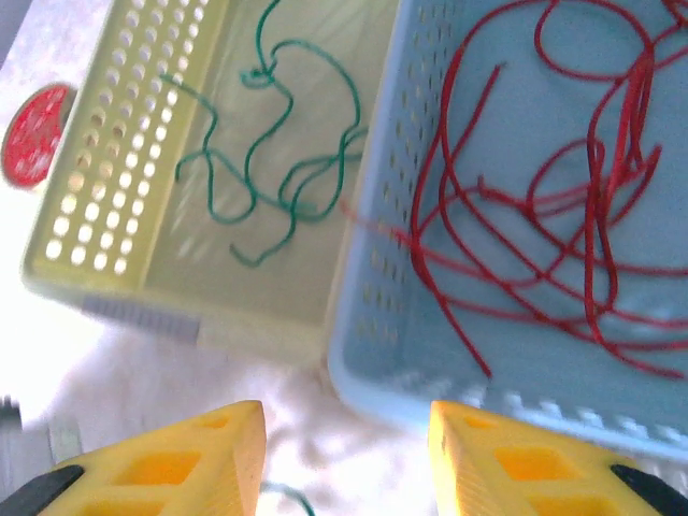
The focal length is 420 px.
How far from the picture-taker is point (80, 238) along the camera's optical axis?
0.274m

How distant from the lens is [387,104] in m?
0.178

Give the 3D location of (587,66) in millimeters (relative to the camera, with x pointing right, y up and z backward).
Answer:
(134, 109, -231)

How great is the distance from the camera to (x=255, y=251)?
28.6 cm

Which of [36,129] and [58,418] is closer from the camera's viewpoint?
[58,418]

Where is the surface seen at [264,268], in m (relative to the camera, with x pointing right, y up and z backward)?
(-0.052, -0.004, -0.280)

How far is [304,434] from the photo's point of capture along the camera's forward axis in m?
0.247

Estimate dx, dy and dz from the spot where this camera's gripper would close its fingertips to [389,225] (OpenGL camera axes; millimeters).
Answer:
(20, 52, -98)

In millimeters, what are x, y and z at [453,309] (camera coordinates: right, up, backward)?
(59, -25, -228)

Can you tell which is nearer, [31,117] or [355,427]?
[355,427]

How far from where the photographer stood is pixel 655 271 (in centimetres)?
19.7

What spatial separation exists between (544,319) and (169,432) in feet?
0.614

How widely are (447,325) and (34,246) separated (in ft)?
0.806

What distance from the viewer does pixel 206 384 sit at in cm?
27.9

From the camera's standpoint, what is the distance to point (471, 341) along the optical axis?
222 millimetres

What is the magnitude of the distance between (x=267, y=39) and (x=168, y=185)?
0.452 ft

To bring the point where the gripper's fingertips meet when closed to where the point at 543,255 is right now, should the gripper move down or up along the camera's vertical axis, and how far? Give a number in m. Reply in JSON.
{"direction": "up", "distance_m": 0.039}

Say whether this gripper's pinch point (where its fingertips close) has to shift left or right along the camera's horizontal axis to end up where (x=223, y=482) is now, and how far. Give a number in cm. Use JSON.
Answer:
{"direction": "left", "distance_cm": 1.9}

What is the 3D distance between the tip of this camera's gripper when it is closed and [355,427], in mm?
155

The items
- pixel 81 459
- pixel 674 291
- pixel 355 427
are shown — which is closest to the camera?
pixel 81 459

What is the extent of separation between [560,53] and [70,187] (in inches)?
12.05

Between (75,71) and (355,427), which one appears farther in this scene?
(75,71)

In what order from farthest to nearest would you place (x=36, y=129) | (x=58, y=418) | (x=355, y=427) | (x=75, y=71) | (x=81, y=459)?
1. (x=75, y=71)
2. (x=36, y=129)
3. (x=58, y=418)
4. (x=355, y=427)
5. (x=81, y=459)

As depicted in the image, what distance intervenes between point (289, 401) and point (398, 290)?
100mm

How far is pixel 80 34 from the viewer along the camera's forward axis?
43.4cm

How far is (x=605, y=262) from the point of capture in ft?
0.675

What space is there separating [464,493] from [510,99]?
23.1 cm
